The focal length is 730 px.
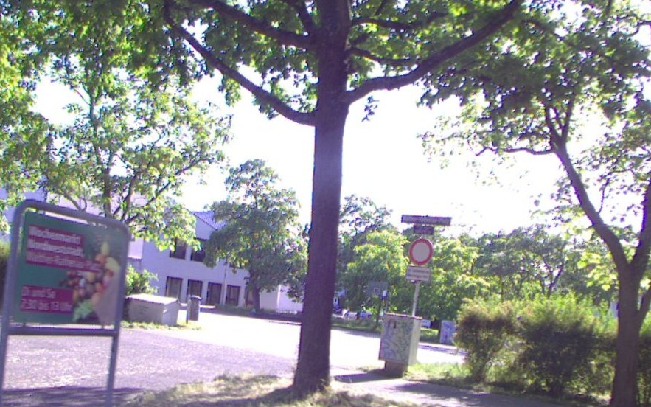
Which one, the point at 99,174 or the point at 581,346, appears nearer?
the point at 581,346

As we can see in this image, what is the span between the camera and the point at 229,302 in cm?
7141

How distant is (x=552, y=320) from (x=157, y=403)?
1008cm

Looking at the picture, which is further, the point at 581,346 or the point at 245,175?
the point at 245,175

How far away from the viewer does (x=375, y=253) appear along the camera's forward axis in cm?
6177

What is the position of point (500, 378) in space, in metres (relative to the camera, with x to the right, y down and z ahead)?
(3.77, 3.66, 15.85)

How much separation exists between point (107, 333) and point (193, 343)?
13461 millimetres

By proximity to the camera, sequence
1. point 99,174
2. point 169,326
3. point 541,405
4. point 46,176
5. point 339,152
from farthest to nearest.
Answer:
point 46,176 > point 169,326 > point 99,174 > point 541,405 > point 339,152

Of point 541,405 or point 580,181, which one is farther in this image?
point 580,181

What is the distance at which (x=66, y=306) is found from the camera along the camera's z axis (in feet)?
13.8

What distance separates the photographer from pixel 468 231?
7180 cm

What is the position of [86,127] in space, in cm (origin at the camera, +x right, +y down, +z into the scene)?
(-788, -239, 2391)

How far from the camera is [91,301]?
4.40 m

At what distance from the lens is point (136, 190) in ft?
68.2

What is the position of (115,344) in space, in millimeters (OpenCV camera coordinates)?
(-1383, 886, 4619)

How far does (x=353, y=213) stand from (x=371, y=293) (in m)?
15.5

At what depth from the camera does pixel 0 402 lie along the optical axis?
24.4ft

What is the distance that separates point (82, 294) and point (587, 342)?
12.8 m

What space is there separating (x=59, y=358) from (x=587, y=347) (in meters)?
10.3

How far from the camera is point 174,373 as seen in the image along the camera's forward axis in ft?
38.8

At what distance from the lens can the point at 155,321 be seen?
20.8 metres

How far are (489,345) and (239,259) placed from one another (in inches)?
1742

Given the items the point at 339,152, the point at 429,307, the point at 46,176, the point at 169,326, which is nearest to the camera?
the point at 339,152
